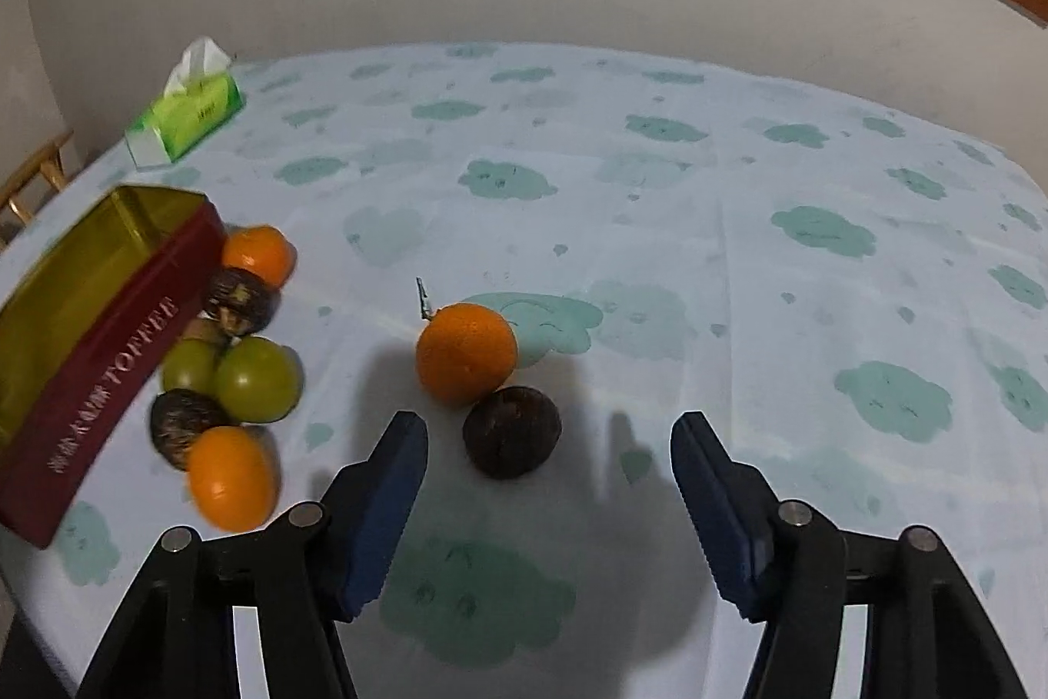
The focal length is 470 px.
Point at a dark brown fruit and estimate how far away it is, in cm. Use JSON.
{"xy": [510, 433], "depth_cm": 15.1}
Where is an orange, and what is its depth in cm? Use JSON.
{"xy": [467, 346], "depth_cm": 16.4}
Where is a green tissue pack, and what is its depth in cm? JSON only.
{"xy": [186, 117], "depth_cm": 37.9}
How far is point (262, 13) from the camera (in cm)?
79.9
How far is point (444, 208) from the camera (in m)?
0.279
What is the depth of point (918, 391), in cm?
17.3
